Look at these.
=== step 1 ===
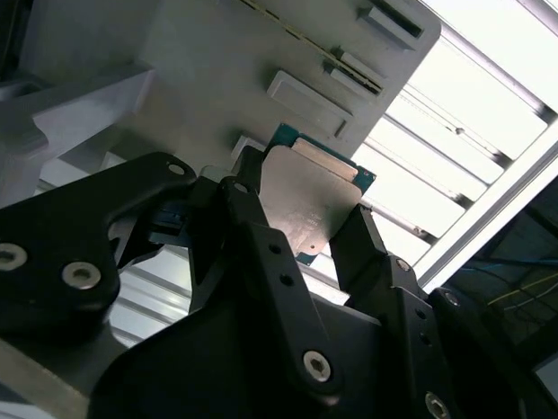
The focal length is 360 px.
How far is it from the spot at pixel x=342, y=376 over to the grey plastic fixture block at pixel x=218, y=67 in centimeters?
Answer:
roughly 20.6 centimetres
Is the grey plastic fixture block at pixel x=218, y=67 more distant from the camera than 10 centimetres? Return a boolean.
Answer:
True
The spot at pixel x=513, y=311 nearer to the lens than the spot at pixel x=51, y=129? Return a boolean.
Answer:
False
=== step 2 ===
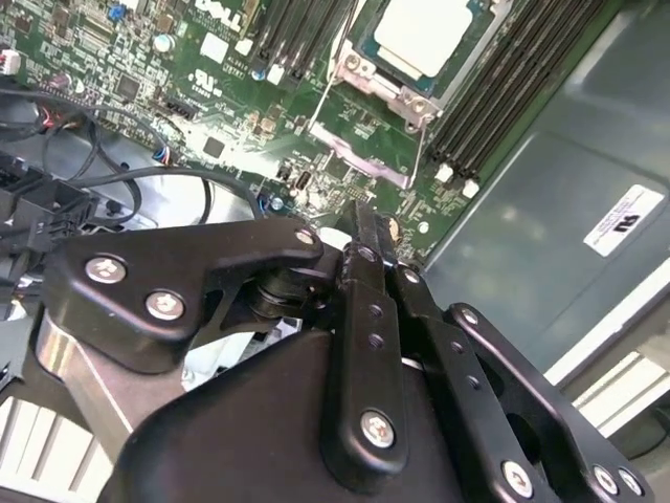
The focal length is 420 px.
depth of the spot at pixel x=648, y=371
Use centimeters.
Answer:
Roughly 36.8 centimetres from the viewpoint.
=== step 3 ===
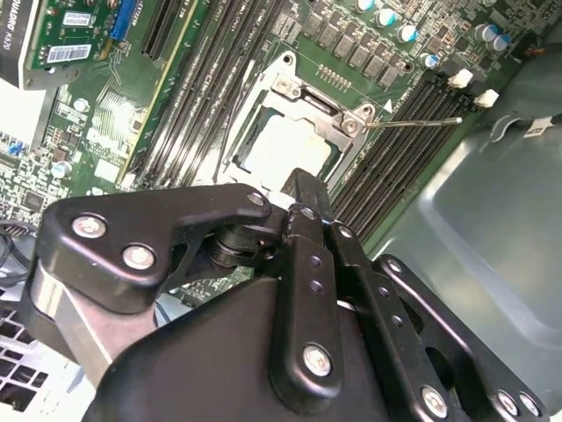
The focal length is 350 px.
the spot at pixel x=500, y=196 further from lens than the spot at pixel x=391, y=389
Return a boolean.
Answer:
True
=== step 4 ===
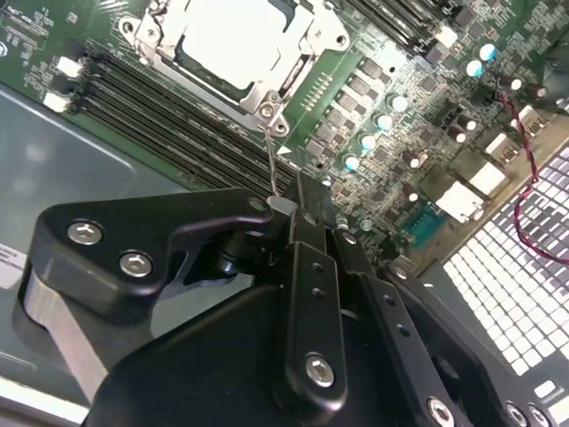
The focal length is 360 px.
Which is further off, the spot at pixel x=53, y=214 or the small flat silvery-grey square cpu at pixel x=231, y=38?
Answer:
My answer is the small flat silvery-grey square cpu at pixel x=231, y=38.
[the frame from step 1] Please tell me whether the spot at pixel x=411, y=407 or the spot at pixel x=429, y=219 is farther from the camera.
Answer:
The spot at pixel x=429, y=219 sits farther back.
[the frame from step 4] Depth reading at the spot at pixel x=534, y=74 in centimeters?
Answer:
Roughly 19.8 centimetres from the viewpoint.
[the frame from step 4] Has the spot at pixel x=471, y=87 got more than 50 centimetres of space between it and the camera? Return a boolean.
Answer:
False
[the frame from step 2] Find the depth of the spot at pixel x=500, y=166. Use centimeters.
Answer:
About 26.9 centimetres from the camera.
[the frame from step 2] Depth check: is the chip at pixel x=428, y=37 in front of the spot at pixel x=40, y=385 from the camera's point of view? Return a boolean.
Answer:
False
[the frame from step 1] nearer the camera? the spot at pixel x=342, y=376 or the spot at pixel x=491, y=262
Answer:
Closer: the spot at pixel x=342, y=376
